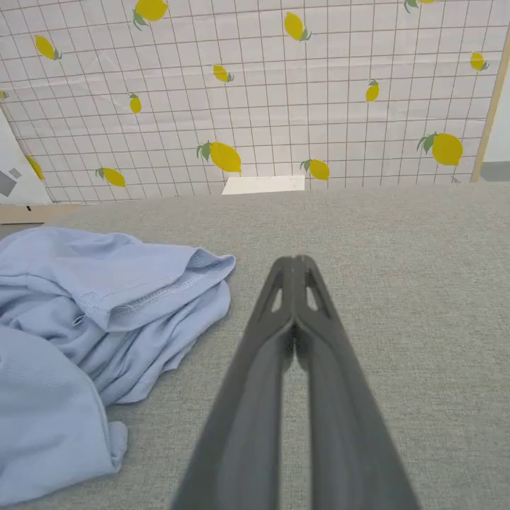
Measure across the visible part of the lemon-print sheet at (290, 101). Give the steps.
Real size ~ 119.8 cm
Endpoints: (0, 101), (490, 101)
Apparent size = 490 - 0 = 490 px
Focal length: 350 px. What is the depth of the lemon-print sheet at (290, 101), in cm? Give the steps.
Distance = focal length * real size / apparent size = 350 * 119.8 / 490 = 85.6 cm
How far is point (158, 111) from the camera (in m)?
0.85
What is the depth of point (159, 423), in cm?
20.9
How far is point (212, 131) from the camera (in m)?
0.88
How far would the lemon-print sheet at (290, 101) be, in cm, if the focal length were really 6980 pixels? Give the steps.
Distance = focal length * real size / apparent size = 6980 * 119.8 / 490 = 1706.5 cm
